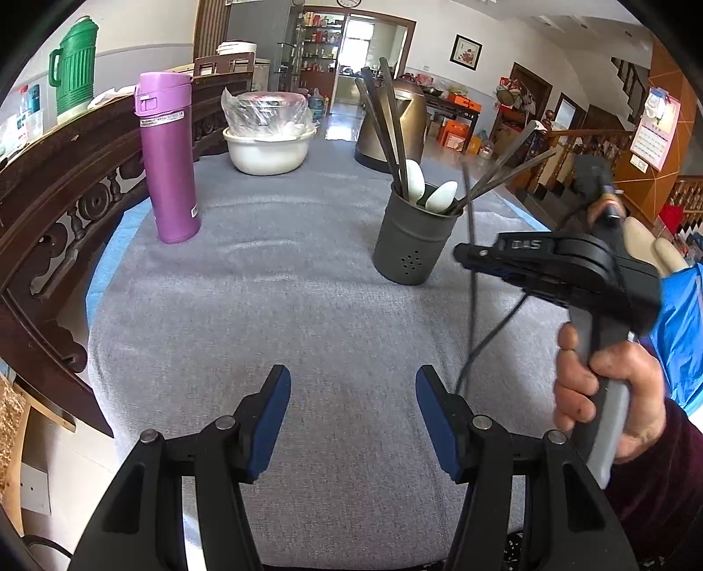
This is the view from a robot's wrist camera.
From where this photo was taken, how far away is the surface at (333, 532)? 0.130 m.
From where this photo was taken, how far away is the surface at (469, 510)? 0.044 m.
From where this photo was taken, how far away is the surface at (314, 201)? 0.386 m.
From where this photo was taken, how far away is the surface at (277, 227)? 0.327 m.
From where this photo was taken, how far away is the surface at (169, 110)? 0.165 m.
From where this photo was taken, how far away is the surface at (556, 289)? 0.162 m.
